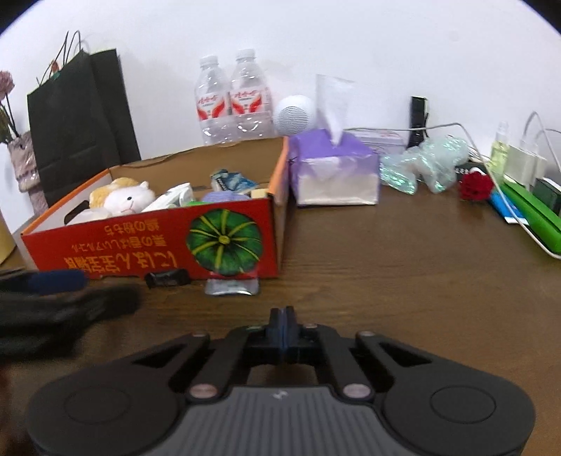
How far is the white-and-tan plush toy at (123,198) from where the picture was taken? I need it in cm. 29.0
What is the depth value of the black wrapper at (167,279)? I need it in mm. 200
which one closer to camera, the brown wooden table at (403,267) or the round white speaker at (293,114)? brown wooden table
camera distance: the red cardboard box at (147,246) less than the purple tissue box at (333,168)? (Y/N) Y.
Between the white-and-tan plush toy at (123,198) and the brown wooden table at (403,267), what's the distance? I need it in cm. 33.4
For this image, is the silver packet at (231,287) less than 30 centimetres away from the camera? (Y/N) Y.
